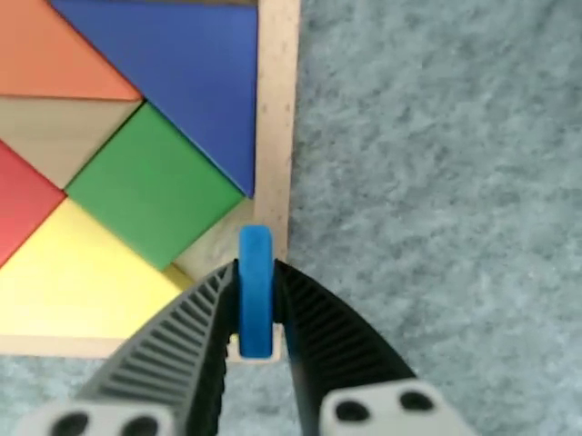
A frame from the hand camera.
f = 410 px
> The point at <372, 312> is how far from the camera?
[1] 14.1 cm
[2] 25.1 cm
[1]
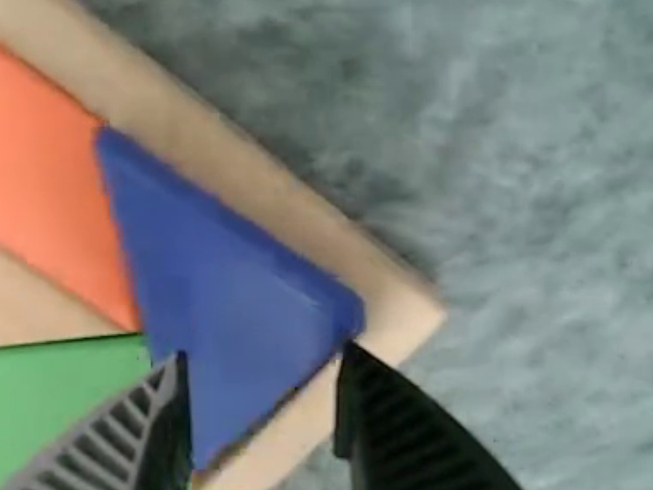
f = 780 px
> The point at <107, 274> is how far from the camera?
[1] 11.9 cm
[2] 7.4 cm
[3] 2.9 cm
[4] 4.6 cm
[1]
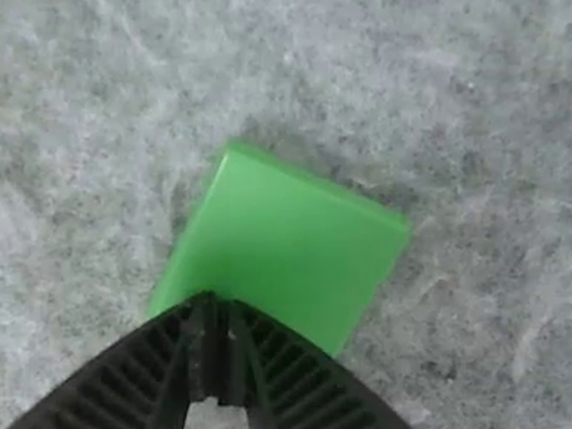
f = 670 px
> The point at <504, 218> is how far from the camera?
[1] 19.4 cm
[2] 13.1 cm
[2]
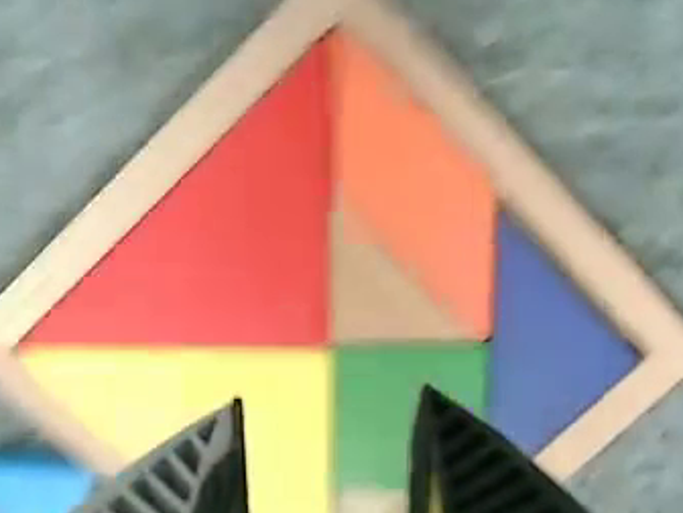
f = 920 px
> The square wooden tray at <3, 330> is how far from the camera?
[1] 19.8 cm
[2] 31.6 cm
[1]
